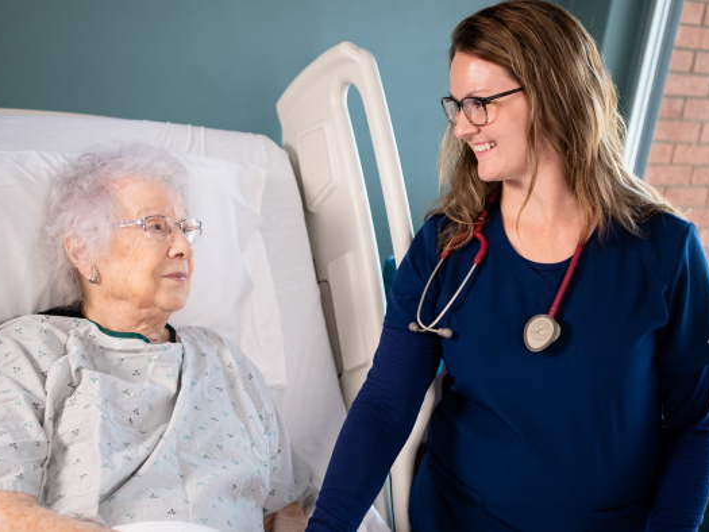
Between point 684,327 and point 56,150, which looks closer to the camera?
point 684,327

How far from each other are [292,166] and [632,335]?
1128 mm

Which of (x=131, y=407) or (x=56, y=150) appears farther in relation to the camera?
(x=56, y=150)

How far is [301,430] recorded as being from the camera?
170 centimetres

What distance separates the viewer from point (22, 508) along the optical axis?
1.05 m

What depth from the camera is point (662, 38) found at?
2539 millimetres

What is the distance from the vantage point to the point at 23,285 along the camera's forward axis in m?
1.41

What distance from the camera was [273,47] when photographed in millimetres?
2262

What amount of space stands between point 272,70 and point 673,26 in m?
1.49

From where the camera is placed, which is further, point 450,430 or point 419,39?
point 419,39

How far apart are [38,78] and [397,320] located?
4.53 feet

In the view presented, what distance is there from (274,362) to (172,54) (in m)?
1.08

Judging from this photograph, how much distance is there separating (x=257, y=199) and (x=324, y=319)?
15.1 inches

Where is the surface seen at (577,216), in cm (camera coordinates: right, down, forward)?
(43, -10, 130)

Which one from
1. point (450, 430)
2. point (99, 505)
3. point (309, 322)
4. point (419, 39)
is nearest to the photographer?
point (99, 505)

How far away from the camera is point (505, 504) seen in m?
1.29

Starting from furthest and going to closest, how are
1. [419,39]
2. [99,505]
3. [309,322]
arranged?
[419,39] → [309,322] → [99,505]

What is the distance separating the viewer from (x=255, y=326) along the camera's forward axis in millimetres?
1766

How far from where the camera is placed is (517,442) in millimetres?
1272

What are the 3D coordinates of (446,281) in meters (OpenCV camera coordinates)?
(0.18, 0.03, 1.34)

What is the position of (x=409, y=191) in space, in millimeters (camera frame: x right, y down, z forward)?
(221, -300, 2679)

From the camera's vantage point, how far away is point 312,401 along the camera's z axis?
1727 millimetres

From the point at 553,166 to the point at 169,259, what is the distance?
0.79 m
